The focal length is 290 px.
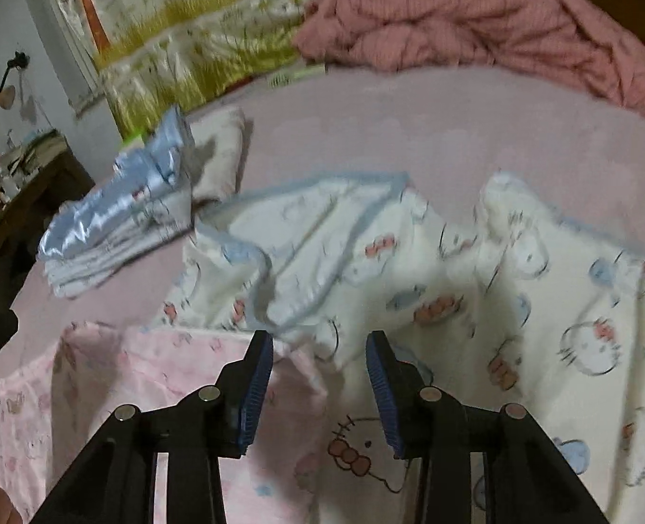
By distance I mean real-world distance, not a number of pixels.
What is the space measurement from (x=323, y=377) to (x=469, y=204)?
15.7 cm

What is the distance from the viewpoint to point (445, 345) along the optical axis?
128mm

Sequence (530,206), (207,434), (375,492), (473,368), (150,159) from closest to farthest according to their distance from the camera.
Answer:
(207,434) → (375,492) → (473,368) → (530,206) → (150,159)

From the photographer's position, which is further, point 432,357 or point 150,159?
point 150,159

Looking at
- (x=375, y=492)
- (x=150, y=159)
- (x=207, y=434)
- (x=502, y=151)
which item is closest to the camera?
(x=207, y=434)

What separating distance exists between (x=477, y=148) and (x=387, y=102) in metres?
0.20

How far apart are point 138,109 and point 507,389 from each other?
1.16 meters

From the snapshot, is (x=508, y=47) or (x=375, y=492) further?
(x=508, y=47)

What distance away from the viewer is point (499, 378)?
10.9 cm

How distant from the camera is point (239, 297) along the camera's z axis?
0.593 feet

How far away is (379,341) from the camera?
106 millimetres

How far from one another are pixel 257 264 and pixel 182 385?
0.10 m

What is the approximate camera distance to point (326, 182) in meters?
0.26

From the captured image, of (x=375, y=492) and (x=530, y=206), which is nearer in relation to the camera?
(x=375, y=492)

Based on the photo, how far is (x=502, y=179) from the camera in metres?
0.18

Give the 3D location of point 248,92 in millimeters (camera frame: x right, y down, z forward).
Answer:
(-213, -493, 730)

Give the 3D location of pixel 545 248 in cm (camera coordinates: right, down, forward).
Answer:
(13.5, -0.8, 13.9)

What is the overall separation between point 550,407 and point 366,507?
3.61 inches

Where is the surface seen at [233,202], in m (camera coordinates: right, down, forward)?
(-0.088, -0.058, 0.276)

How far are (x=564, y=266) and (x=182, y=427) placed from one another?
0.645ft

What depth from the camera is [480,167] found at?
0.724 ft

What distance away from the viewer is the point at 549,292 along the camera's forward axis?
0.12 metres

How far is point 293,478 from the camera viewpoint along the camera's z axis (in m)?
0.10
